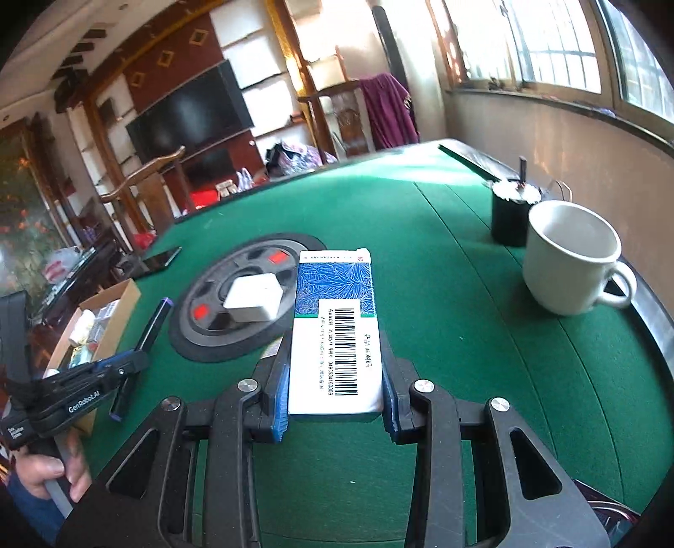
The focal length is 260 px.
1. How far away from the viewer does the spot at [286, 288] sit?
Looks like 28.1 centimeters.
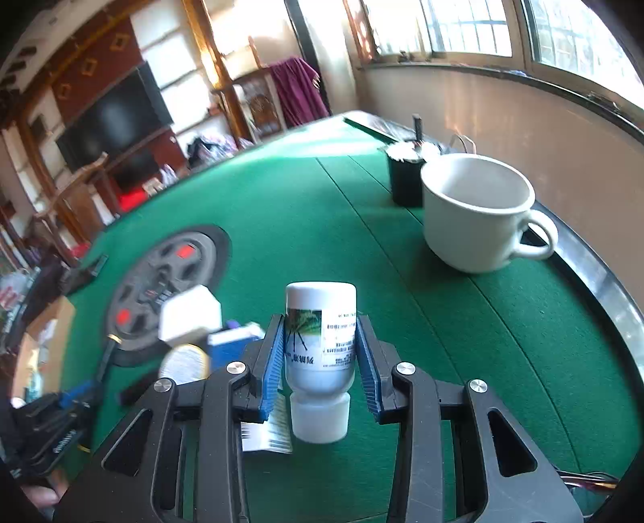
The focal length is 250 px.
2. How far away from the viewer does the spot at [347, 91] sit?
Looks like 151.2 centimeters.
